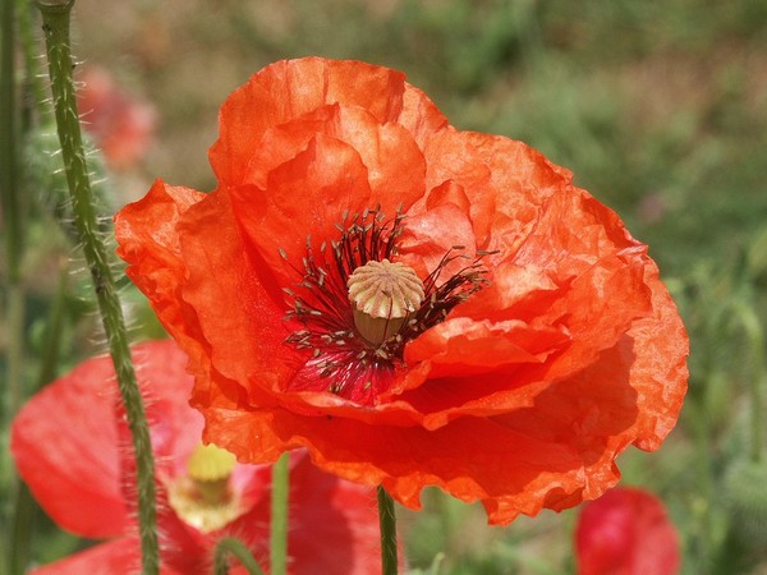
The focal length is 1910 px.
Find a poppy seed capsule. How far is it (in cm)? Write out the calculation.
Pixel: (384, 298)
Endpoints: (367, 340), (396, 262)
Apparent size = sqrt((396 - 367)**2 + (340 - 262)**2) = 83 px
Actual size ~ 1.1 cm
Distance = focal length * actual size / apparent size = 1910 * 1.1 / 83 = 25.3 cm
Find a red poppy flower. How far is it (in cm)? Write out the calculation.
Pixel: (408, 299)
Endpoints: (155, 184), (673, 422)
Apparent size = sqrt((673 - 155)**2 + (422 - 184)**2) = 570 px
Actual size ~ 7.0 cm
Distance = focal length * actual size / apparent size = 1910 * 7.0 / 570 = 23.5 cm
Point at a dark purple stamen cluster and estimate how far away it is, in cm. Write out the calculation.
Pixel: (336, 304)
Endpoints: (298, 348), (459, 245)
Apparent size = sqrt((459 - 298)**2 + (348 - 245)**2) = 191 px
Actual size ~ 2.6 cm
Distance = focal length * actual size / apparent size = 1910 * 2.6 / 191 = 26.0 cm
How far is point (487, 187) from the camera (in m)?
0.246
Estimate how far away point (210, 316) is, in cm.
22.6
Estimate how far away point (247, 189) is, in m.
0.237
